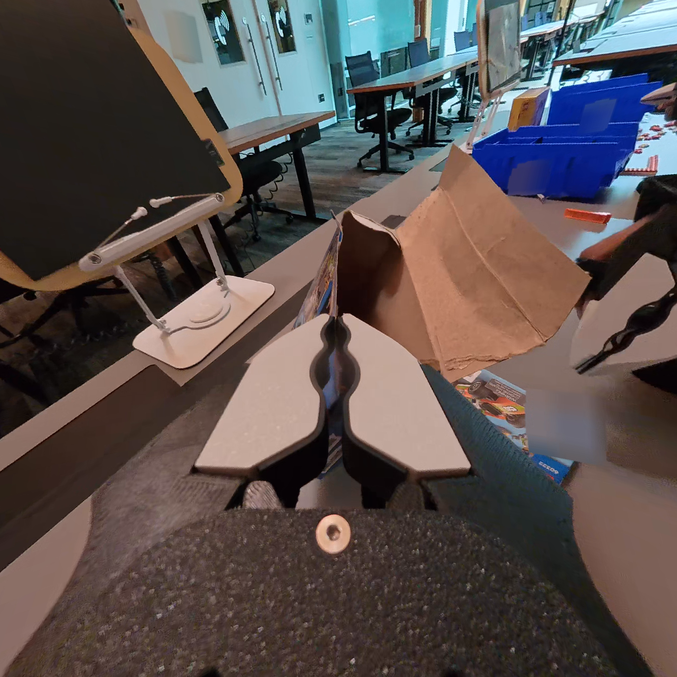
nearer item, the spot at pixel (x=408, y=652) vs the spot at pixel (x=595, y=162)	The spot at pixel (x=408, y=652)
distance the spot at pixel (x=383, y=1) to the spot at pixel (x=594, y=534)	7.53 m
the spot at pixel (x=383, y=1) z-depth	4.86 m
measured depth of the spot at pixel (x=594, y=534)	0.22 m
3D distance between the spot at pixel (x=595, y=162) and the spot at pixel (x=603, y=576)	0.71 m
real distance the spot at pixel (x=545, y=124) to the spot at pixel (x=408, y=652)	1.61 m
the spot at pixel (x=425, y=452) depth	0.07 m
